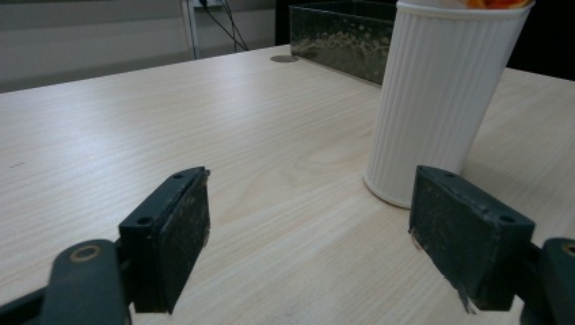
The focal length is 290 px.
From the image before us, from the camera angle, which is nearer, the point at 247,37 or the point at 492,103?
the point at 492,103

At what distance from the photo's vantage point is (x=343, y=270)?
154 millimetres

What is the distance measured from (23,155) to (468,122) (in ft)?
1.054

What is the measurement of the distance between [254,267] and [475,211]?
0.369ft

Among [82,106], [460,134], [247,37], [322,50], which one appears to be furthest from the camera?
[247,37]

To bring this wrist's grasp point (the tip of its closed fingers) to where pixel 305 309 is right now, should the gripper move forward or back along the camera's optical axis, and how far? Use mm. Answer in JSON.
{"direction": "forward", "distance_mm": 22}

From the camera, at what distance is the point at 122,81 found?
0.382 m

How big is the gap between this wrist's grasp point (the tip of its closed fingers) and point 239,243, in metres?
0.076

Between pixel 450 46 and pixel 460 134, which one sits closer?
pixel 450 46

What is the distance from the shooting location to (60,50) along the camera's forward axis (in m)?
1.197

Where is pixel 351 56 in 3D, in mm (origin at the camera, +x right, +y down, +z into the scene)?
(90, -144, 400)

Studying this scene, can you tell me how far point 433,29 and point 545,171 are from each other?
0.181 m

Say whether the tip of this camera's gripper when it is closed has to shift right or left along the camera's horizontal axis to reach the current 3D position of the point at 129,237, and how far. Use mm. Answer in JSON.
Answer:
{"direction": "left", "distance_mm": 43}

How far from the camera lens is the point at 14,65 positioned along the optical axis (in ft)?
3.760

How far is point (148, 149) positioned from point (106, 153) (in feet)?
0.106

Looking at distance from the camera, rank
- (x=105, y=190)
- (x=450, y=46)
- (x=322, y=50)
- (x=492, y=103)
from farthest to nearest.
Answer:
(x=322, y=50) → (x=492, y=103) → (x=105, y=190) → (x=450, y=46)

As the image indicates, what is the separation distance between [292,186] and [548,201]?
18.2 cm

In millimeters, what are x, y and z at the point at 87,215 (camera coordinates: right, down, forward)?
(-122, 33, 179)

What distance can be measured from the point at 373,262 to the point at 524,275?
0.100 metres

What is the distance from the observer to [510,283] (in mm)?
65

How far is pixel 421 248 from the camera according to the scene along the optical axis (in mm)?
167

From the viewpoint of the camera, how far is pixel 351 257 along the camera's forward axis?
160 mm

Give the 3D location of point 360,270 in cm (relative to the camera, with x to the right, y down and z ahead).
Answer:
(3.9, 5.7, 15.4)

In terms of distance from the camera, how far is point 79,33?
1.199 metres

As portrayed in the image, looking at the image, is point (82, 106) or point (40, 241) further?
point (82, 106)

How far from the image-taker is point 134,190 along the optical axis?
0.202 metres

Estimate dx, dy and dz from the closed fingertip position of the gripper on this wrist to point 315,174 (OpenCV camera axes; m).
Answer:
(0.012, 0.003, 0.113)
